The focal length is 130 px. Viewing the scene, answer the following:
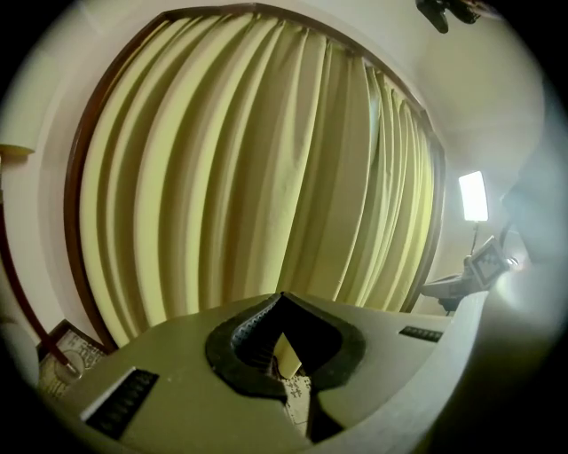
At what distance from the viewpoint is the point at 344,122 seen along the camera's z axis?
1.791 ft

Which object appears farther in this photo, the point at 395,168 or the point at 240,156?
the point at 395,168

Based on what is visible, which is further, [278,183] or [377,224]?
[377,224]

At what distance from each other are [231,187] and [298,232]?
0.349 metres

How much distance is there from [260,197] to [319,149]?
1.206 feet

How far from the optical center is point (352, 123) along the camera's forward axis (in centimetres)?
53.8

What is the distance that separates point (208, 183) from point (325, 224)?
522mm

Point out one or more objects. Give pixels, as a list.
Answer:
- bright lamp (472, 196)

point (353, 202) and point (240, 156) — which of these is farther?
point (353, 202)

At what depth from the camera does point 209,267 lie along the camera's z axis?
46.9 centimetres

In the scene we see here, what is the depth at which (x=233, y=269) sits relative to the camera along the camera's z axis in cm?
50.0

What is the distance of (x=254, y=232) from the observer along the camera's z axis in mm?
477

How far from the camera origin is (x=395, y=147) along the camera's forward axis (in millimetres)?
686

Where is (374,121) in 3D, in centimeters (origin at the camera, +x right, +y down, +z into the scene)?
(58.4, -65.2, 61.0)

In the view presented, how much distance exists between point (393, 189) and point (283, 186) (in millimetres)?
787

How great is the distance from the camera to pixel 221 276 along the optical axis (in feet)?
1.621

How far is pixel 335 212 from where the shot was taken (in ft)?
1.967

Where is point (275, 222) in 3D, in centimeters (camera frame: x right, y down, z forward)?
(-2.2, -1.2, 46.9)
